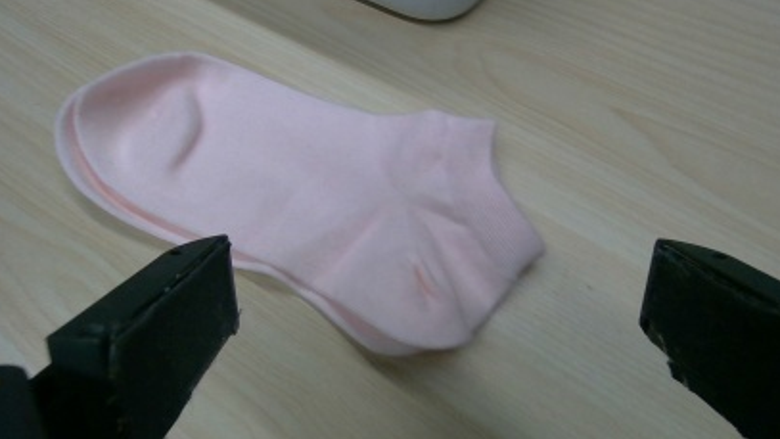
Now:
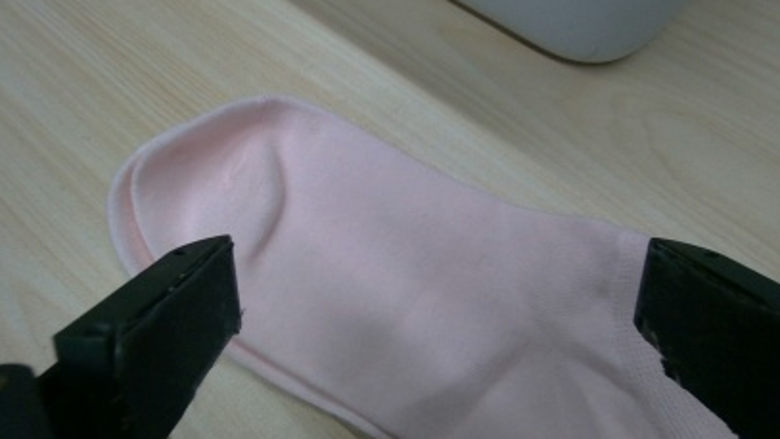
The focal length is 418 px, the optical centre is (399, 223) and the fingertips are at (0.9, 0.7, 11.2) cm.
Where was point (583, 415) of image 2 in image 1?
[428, 243]
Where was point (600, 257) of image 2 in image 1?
[435, 133]
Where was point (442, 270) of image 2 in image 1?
[322, 159]
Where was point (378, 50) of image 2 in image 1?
[276, 26]
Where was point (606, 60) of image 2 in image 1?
[447, 17]
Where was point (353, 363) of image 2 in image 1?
[253, 226]
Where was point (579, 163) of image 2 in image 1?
[431, 88]
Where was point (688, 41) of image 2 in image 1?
[511, 2]
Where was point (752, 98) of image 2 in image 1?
[559, 37]
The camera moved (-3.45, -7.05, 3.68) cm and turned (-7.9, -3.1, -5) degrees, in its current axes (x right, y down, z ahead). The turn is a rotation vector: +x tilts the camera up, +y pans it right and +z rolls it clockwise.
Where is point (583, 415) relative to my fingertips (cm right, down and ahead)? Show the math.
Same point in image 1: (428, 243)
Lens distortion: small
With the camera's turn undone = (428, 243) rotated by (7.9, 3.1, 5) degrees = (452, 189)
Parallax in y = 189 − 415 = -226 px
Pixels from centre = 189 − 223 = -34 px
Depth = (focal length × move down − pixels from centre × move ahead) / parallax = (418 × (-7.05) − (-34) × 3.68) / (-226) = (-2946.9 − (-125.12)) / (-226) = -2821.78 / (-226) = 12.5 cm
Right of the camera = (x − centre x) × depth / focal length = (583 − 399) × 12.5 / 418 = 5.5 cm
Down from the camera = (y − centre y) × depth / focal length = (415 − 223) × 12.5 / 418 = 5.7 cm
From the fingertips = (right, down, depth) − fingertips = (5.5, 5.7, 12.5) − (0.9, 0.7, 11.2) = (4.6, 5.0, 1.3) cm
Would the fingertips close on that exact spot? no
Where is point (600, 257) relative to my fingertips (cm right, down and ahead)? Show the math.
Same point in image 1: (435, 133)
Lens distortion: small
With the camera's turn undone = (435, 133) rotated by (7.9, 3.1, 5) degrees = (471, 74)
Parallax in y = 74 − 257 = -183 px
Pixels from centre = 74 − 223 = -149 px
Depth = (focal length × move down − pixels from centre × move ahead) / parallax = (418 × (-7.05) − (-149) × 3.68) / (-183) = (-2946.9 − (-548.32)) / (-183) = -2398.58 / (-183) = 13.1 cm
Right of the camera = (x − centre x) × depth / focal length = (600 − 399) × 13.1 / 418 = 6.3 cm
Down from the camera = (y − centre y) × depth / focal length = (257 − 223) × 13.1 / 418 = 1.1 cm
From the fingertips = (right, down, depth) − fingertips = (6.3, 1.1, 13.1) − (0.9, 0.7, 11.2) = (5.4, 0.4, 1.9) cm
Would the fingertips close on that exact spot? no
